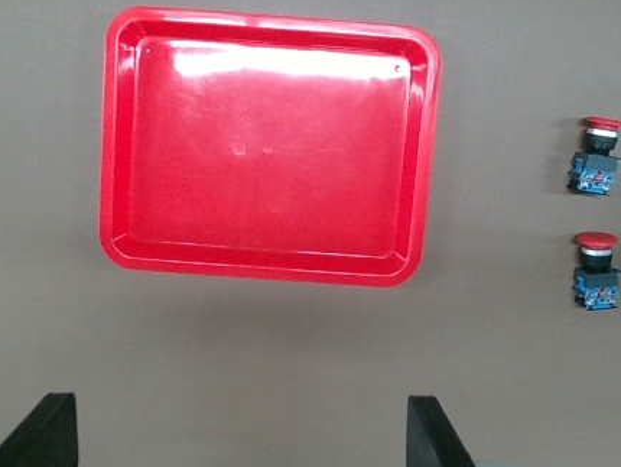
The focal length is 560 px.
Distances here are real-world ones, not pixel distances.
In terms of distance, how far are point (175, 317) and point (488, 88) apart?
1.359 ft

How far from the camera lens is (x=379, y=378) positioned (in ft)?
2.096

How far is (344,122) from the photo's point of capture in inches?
23.00

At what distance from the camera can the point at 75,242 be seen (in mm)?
591

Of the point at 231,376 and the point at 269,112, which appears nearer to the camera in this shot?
the point at 269,112

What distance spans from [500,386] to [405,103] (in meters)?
0.333

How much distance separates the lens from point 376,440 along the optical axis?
0.652m

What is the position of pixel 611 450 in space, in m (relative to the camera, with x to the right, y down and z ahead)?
(0.342, 0.245, 0.671)

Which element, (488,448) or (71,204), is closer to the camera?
(71,204)

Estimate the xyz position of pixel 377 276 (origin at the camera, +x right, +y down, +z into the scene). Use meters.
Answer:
(0.069, 0.044, 0.587)

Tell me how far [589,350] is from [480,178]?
233mm

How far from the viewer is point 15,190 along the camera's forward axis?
1.892ft

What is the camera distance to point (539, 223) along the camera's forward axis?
0.618 m

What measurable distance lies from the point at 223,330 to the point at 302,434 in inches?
5.92

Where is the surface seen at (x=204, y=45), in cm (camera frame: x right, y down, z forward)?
(-10.9, -19.4, 56.0)

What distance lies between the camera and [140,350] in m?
0.618

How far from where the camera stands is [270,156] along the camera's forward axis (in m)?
0.586

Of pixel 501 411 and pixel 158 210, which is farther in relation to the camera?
pixel 501 411

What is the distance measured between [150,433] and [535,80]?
1.865ft

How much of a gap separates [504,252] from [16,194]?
0.529 metres

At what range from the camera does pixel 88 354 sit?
2.019 feet
